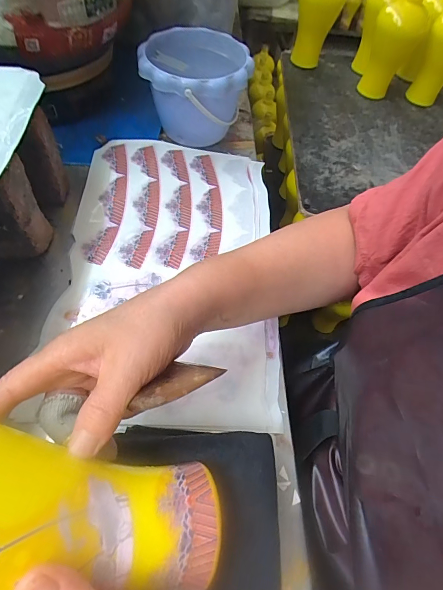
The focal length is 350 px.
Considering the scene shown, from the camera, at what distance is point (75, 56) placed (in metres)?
0.439

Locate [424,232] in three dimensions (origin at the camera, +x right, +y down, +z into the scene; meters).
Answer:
(0.136, -0.042, 0.232)

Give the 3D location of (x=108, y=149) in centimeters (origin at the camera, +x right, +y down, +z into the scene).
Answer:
(-16.5, -21.3, 50.6)

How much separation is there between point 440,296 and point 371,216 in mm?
109

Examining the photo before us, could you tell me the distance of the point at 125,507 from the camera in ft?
0.603

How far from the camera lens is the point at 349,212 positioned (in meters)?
0.329

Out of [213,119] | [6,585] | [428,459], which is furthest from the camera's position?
[213,119]

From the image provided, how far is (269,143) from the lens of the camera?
44.87 inches

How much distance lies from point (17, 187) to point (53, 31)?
0.668 feet

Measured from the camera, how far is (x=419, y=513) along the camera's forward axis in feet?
0.603

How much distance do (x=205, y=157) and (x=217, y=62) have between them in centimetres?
15.3

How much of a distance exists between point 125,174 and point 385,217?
35.6 centimetres

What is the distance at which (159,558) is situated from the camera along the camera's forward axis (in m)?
0.186

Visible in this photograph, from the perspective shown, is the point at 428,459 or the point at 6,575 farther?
the point at 428,459

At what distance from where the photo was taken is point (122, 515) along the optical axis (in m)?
0.181

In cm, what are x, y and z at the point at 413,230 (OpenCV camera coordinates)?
(14.6, -4.9, 26.2)

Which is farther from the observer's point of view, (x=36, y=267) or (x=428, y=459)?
(x=36, y=267)

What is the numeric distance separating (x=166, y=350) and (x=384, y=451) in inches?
5.77

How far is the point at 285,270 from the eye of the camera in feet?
0.956

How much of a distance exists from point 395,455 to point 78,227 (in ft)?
1.367

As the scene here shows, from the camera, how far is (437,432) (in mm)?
188

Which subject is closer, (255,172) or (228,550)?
(228,550)

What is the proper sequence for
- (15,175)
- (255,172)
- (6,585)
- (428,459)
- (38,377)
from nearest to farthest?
(6,585)
(428,459)
(38,377)
(15,175)
(255,172)
